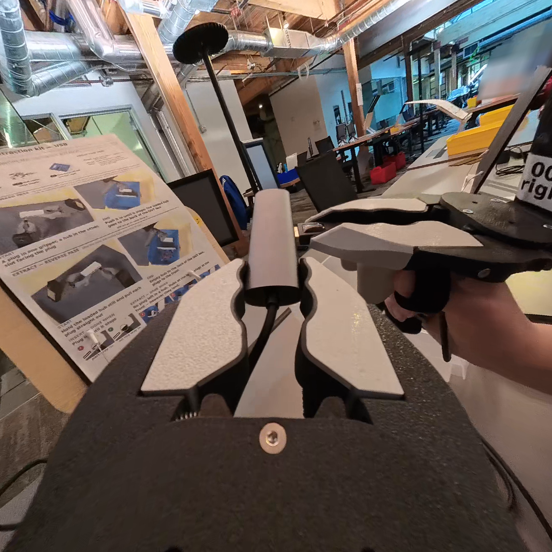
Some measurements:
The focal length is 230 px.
**Question:** Please tell me whether pixel (x=127, y=98) or pixel (x=300, y=156) is farther from the camera. Tell me briefly.
**Answer:** Pixel (x=127, y=98) lies farther out.

**Question:** Please tell me whether pixel (x=6, y=385) or pixel (x=425, y=480) is farther from the camera. Tell me briefly.
**Answer:** Pixel (x=6, y=385) lies farther out.

**Question:** Please tell me whether pixel (x=293, y=547) or pixel (x=10, y=14) is farther from the camera. Tell me briefly.
**Answer:** Pixel (x=10, y=14) lies farther out.

**Question:** Tell me the distance from the viewpoint to pixel (x=464, y=355). Tell me briefly.
**Answer:** Approximately 0.18m.

